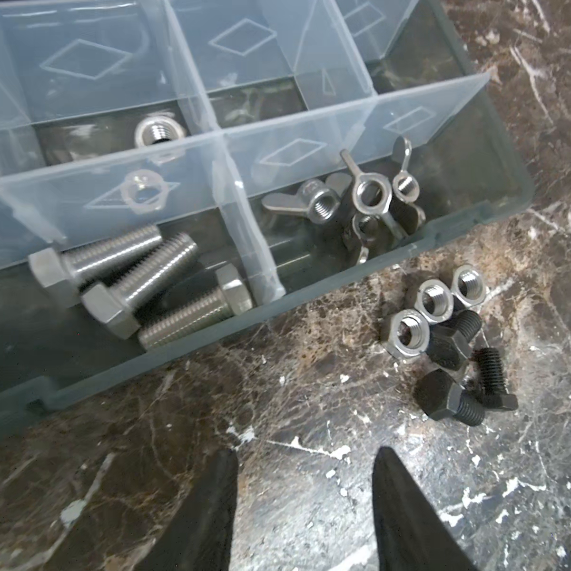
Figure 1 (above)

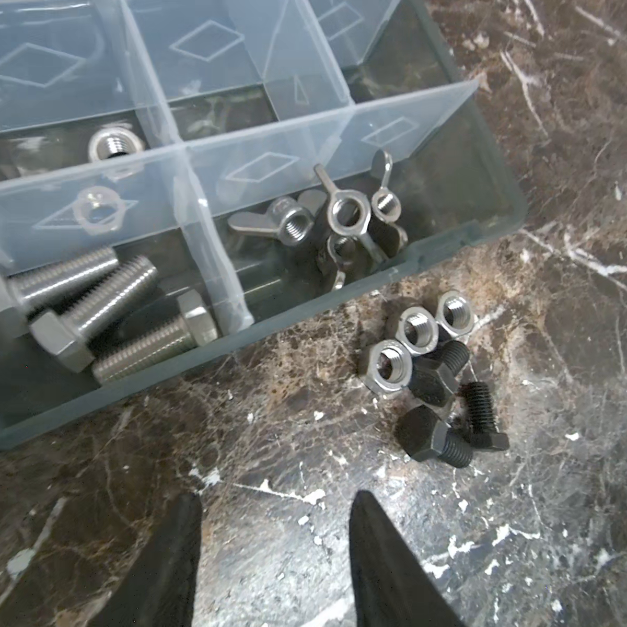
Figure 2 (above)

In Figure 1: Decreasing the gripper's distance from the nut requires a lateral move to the left.
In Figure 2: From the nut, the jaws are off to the right as seen in the photo.
